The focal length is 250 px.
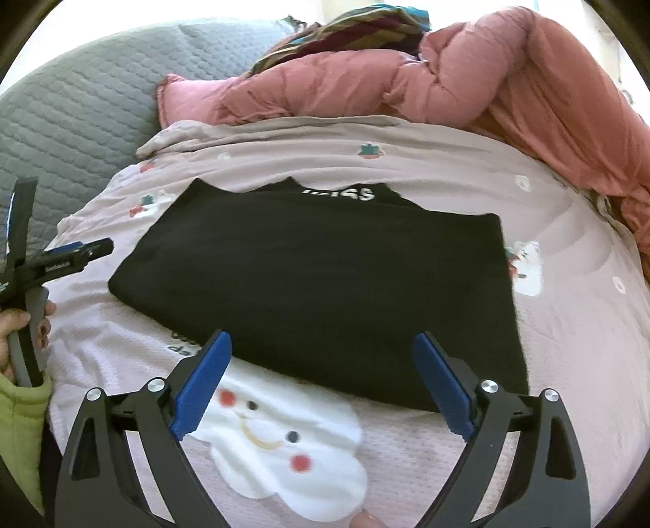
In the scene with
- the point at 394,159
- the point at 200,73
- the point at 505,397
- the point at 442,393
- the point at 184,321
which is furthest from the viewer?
the point at 200,73

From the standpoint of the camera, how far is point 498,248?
208 mm

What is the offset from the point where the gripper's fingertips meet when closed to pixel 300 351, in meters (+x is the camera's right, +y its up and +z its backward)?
(-0.016, -0.019, -0.029)

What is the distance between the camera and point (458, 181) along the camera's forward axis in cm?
30.9

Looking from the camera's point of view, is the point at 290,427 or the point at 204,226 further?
the point at 204,226

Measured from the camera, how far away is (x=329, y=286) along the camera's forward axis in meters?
0.196

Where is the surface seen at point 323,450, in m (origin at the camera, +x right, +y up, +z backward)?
(0.000, -0.108, -0.118)

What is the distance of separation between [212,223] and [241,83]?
1.528ft

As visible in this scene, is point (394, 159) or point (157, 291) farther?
point (394, 159)

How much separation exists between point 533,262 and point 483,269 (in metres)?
0.090

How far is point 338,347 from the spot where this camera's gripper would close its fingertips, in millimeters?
33

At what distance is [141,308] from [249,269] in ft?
0.398

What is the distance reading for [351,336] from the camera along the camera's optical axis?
16.2 cm

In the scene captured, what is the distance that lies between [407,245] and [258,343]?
0.526 feet

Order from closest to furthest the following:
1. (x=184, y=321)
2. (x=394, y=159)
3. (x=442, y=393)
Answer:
(x=442, y=393), (x=184, y=321), (x=394, y=159)

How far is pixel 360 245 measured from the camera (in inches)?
9.16

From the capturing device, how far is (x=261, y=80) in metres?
0.448

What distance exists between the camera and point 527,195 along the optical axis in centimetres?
29.0

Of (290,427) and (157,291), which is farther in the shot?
(157,291)

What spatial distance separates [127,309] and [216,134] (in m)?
0.523

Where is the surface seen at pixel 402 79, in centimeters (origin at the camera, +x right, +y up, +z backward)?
(16.3, 38.2, -38.4)

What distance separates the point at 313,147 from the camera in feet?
1.393

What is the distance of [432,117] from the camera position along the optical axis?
0.392 metres

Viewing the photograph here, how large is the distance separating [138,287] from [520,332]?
0.372m

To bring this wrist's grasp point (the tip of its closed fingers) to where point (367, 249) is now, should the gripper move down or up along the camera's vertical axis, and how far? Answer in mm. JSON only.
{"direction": "up", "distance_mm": 53}

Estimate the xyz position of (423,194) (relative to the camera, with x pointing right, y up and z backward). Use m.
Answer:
(0.132, 0.095, -0.300)

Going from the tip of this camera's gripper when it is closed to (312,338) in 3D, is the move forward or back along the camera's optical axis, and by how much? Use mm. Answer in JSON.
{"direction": "forward", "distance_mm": 32}
